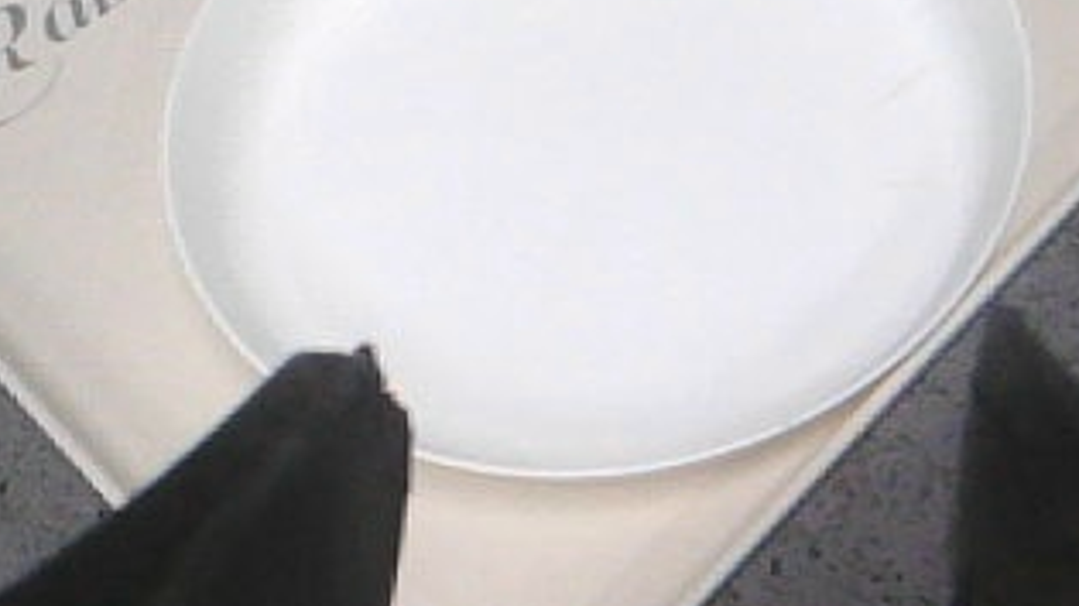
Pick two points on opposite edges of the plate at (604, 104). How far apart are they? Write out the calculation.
Actual size ≈ 18.1 cm
Edge pixels: (166, 128), (1025, 128)
Apparent size = 1025 − 166 = 859 px
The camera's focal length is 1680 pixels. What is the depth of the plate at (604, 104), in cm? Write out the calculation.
Depth = focal length × actual size ÷ apparent size = 1680 × 18.1 ÷ 859 = 35.4 cm
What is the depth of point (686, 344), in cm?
33.6
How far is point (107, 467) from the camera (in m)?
0.323
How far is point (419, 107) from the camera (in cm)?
37.6
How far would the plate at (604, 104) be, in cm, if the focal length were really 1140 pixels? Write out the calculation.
Depth = focal length × actual size ÷ apparent size = 1140 × 18.1 ÷ 859 = 24.0 cm
